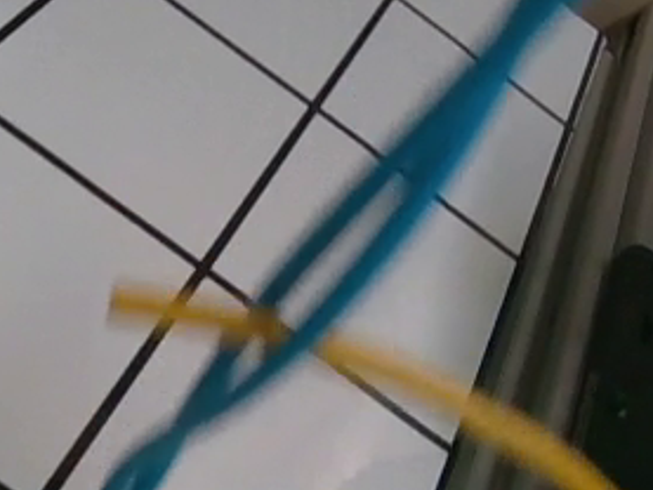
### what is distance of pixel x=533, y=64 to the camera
Pixel x=533, y=64 sits about 46.9 cm away.

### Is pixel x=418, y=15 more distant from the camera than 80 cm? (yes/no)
no

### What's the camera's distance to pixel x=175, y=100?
Pixel x=175, y=100 sits about 32.9 cm away.

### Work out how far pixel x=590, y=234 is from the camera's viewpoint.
Around 41.2 cm.

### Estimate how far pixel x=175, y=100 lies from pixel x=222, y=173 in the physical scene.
Approximately 3.3 cm.

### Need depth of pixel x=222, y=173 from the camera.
Around 32.1 cm.

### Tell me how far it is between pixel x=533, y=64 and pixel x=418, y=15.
Somewhere around 6.4 cm.

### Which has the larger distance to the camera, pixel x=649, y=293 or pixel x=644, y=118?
That's pixel x=644, y=118.

